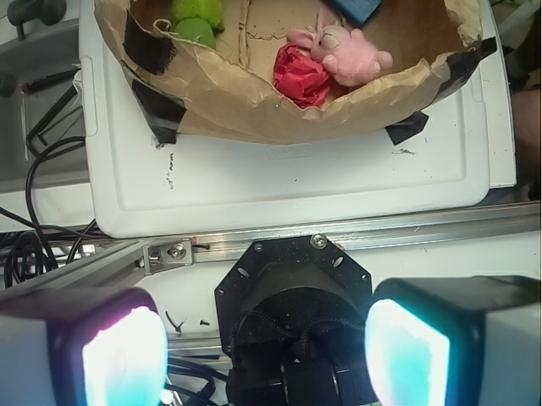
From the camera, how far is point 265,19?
0.26 meters

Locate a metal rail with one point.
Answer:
(339, 240)

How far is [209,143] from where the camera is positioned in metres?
0.28

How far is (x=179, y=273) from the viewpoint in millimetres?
290

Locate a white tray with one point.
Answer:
(279,186)

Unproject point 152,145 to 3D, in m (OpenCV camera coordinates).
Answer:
(-0.106, -0.062, 0.279)

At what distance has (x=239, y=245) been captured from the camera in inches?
11.02

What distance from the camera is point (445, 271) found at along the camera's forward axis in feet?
0.92

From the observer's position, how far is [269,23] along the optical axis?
0.26 meters

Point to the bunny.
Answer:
(349, 51)

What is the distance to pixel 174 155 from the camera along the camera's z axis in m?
0.28

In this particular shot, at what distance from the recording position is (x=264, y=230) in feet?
0.91
